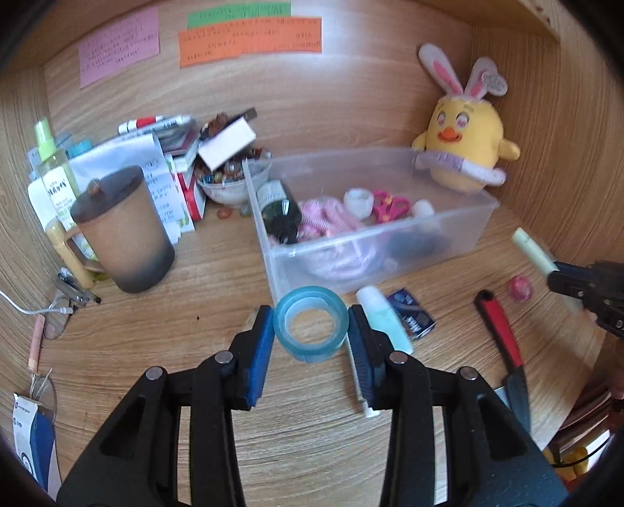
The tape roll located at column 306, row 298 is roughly 4 centimeters across.
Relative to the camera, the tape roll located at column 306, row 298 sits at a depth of 13 centimeters.
